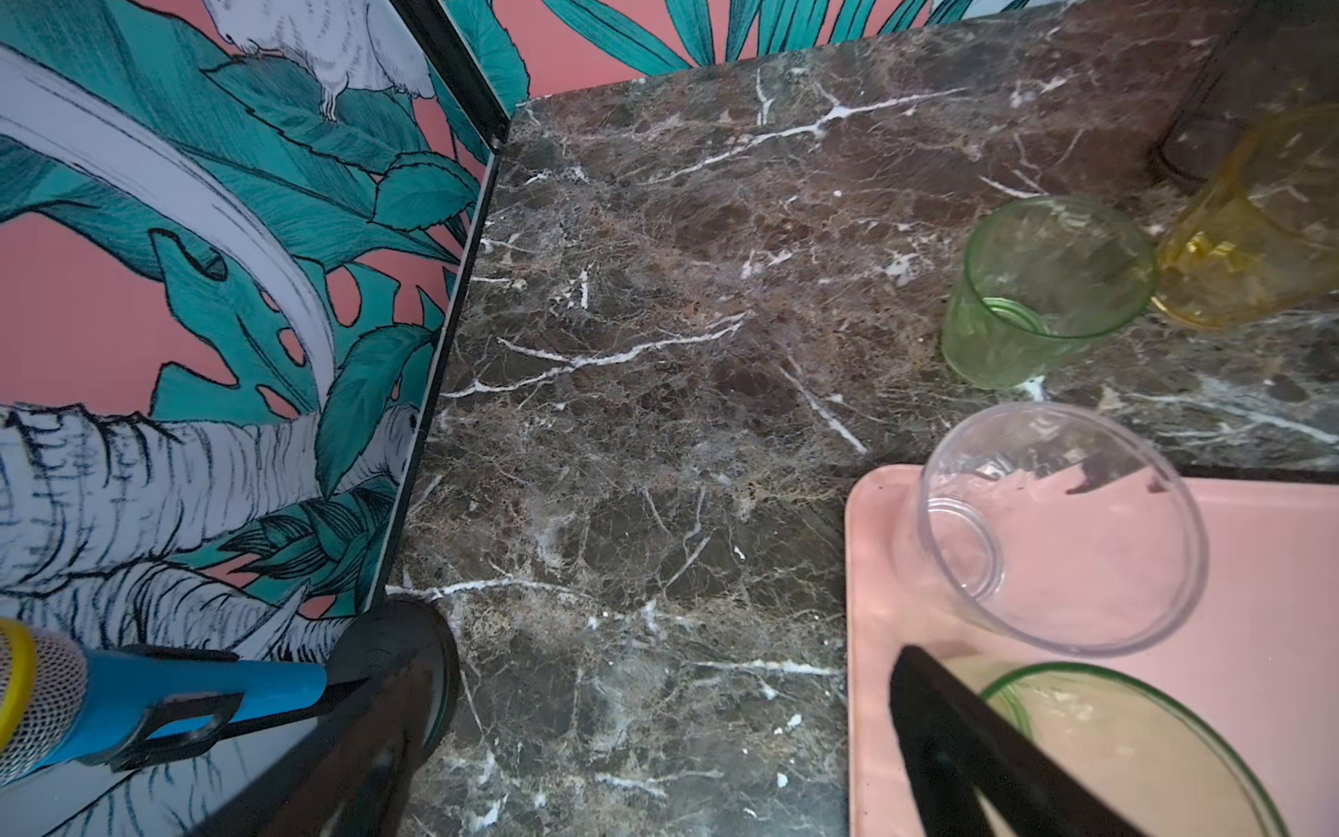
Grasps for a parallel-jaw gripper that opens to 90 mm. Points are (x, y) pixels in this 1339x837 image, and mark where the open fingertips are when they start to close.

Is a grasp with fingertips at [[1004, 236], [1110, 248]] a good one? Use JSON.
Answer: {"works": false, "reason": "finger_hits_object"}

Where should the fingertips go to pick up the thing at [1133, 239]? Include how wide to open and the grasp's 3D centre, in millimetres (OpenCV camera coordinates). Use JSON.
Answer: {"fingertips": [[939, 260], [1043, 385]], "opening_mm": 90, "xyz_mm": [194, -46, 274]}

